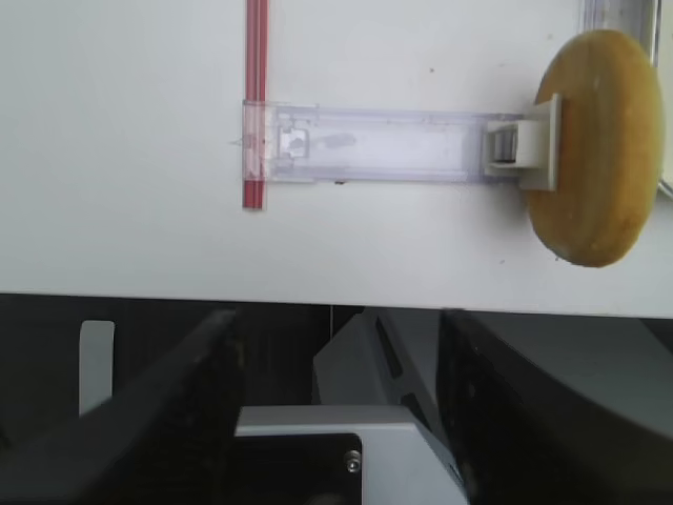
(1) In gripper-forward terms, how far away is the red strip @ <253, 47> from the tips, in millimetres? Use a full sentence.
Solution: Only counting the approach direction, the red strip @ <253, 47> is forward of the fingertip plane by 167 mm.
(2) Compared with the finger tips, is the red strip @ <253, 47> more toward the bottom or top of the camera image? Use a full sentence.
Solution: The red strip @ <253, 47> is closer to the top edge than the finger tips.
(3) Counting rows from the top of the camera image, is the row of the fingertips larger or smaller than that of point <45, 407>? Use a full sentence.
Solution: The row number is smaller for the fingertips.
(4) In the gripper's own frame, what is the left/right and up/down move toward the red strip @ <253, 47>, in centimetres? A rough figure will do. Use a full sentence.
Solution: To line the gripper up with the red strip @ <253, 47> in its own frame, it should move 4 cm left and 6 cm up.
